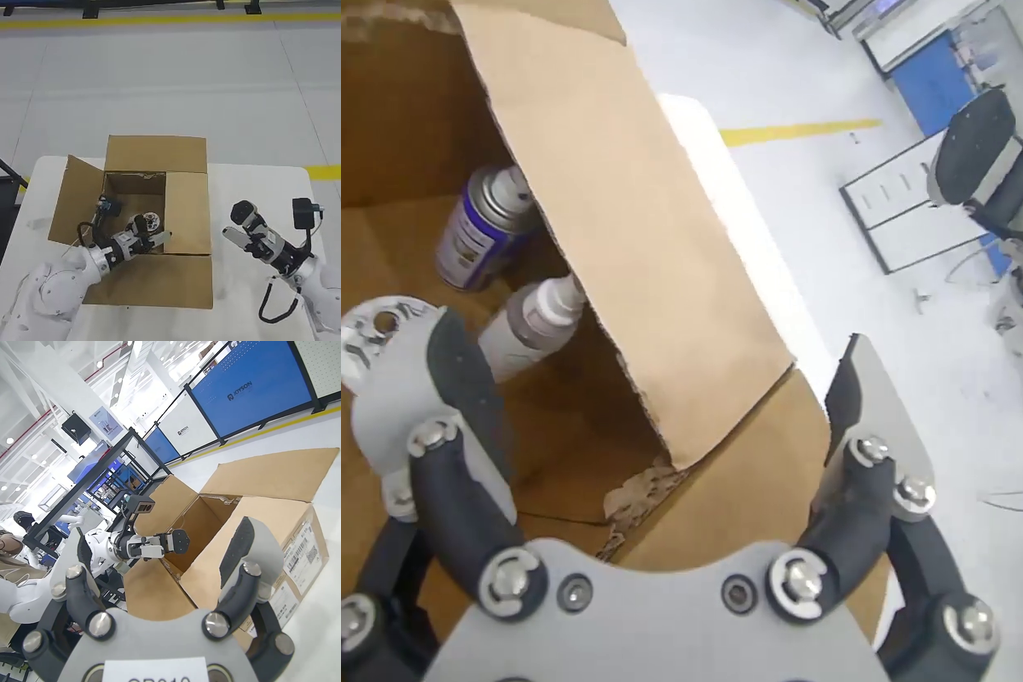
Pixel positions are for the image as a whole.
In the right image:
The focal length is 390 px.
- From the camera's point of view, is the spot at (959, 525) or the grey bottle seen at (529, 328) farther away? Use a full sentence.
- Of the two, the grey bottle seen at (529, 328) and the spot at (959, 525), the farther is the spot at (959, 525).
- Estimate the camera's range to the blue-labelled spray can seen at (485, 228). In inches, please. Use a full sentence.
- The z-distance from the camera to the blue-labelled spray can seen at (485, 228) is 8.0 in.
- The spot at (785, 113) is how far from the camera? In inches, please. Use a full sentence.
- Measured from the camera, the spot at (785, 113) is 104.2 in away.
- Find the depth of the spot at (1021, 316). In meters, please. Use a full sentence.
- From where the picture was taken, the spot at (1021, 316) is about 0.286 m away.
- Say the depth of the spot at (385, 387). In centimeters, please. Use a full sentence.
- Measured from the camera, the spot at (385, 387) is 7.7 cm away.
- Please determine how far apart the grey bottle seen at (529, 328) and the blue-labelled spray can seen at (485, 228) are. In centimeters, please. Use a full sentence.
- Taking depth into account, the grey bottle seen at (529, 328) and the blue-labelled spray can seen at (485, 228) are 6.2 cm apart.
